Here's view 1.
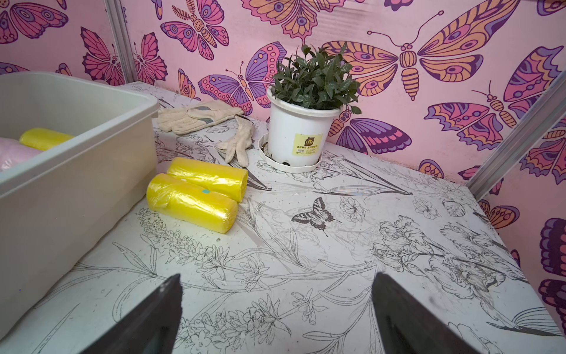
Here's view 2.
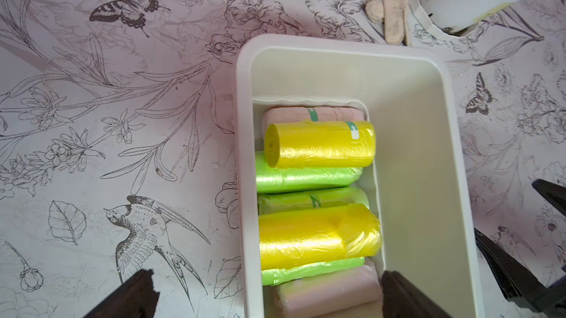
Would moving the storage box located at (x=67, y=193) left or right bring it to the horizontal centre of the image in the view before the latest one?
Right.

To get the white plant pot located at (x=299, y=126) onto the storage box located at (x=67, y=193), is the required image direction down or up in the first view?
Down.

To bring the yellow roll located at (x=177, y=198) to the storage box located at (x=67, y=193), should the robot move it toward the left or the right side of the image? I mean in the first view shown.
Left.

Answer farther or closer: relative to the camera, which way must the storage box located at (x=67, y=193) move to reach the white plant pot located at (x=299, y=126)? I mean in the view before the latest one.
Farther.

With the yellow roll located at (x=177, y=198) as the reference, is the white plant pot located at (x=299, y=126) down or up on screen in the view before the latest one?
Up.

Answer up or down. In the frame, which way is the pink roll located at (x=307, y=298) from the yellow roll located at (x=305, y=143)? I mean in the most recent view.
Down.

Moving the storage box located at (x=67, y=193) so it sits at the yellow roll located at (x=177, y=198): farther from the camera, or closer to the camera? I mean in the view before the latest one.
Farther.

